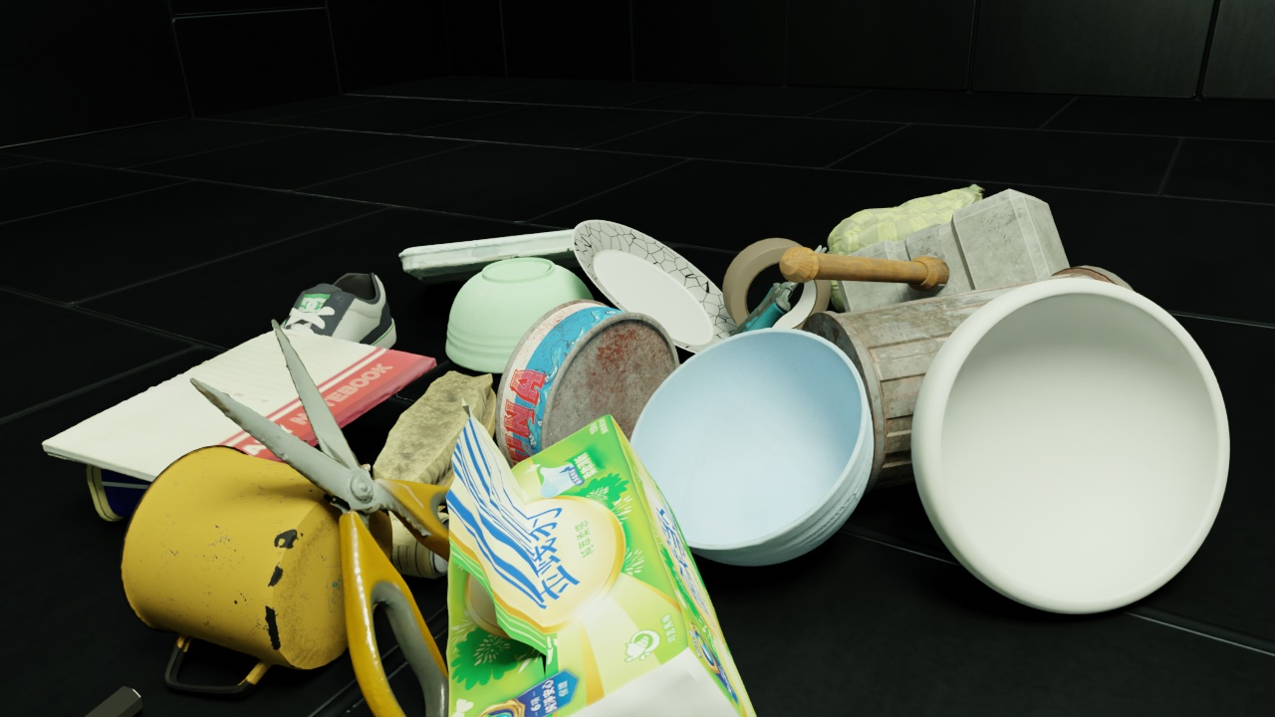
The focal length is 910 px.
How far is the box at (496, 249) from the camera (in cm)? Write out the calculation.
Edge pixels: (402, 267), (573, 247)
Physical size: about 18.0 cm
Size in pixels = sqrt((573 - 402)^2 + (267 - 247)^2) = 172 px
Depth = focal length * physical size / size in pixels = 910 * 18.0 / 172 = 95.2 cm
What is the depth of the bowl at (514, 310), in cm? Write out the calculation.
Edge pixels: (450, 360), (563, 267)
Physical size: about 13.6 cm
Size in pixels = sqrt((563 - 450)^2 + (360 - 267)^2) = 146 px
Depth = focal length * physical size / size in pixels = 910 * 13.6 / 146 = 84.8 cm
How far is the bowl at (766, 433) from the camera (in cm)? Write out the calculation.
Edge pixels: (630, 444), (873, 444)
Physical size: about 14.5 cm
Size in pixels = 873 - 630 = 243 px
Depth = focal length * physical size / size in pixels = 910 * 14.5 / 243 = 54.3 cm
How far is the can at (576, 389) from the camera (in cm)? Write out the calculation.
Edge pixels: (504, 370), (675, 369)
Physical size: about 11.1 cm
Size in pixels = sqrt((675 - 504)^2 + (370 - 369)^2) = 171 px
Depth = focal length * physical size / size in pixels = 910 * 11.1 / 171 = 59.1 cm
